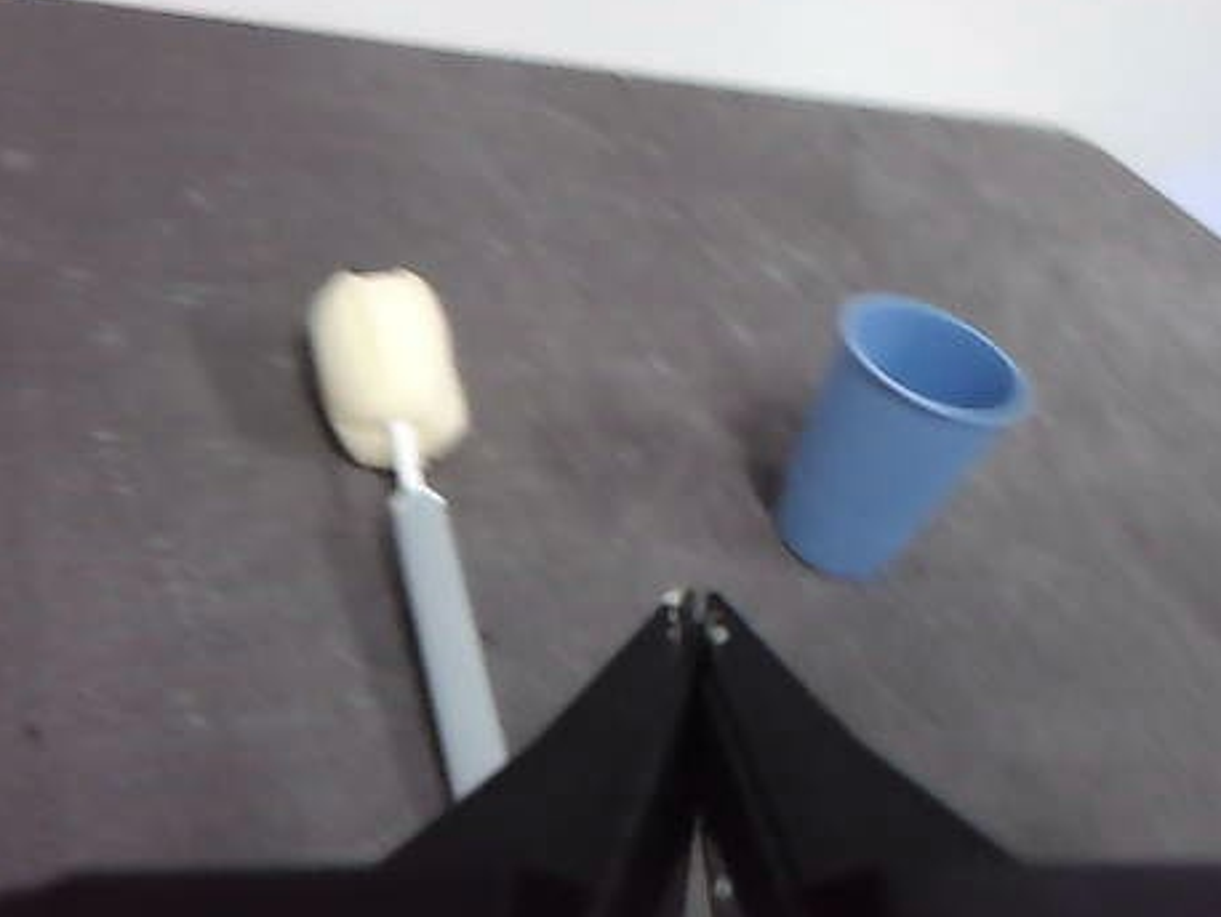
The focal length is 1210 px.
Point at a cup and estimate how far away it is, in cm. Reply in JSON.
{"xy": [878, 422], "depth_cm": 48.0}
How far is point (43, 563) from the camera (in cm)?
39.3
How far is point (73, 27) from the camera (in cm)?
68.1
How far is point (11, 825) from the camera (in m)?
0.324
